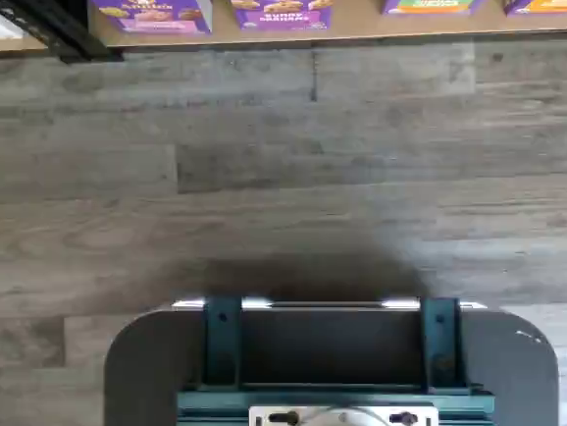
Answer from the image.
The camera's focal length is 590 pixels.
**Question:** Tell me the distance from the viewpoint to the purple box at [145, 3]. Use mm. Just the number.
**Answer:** 777

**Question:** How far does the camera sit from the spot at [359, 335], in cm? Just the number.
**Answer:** 65.1

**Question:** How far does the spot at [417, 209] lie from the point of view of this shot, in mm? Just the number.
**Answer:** 980

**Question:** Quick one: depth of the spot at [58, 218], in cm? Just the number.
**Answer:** 100.2

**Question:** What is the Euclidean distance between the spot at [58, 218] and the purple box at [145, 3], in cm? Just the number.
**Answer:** 41.1

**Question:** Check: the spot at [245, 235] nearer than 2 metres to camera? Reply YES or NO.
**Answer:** YES

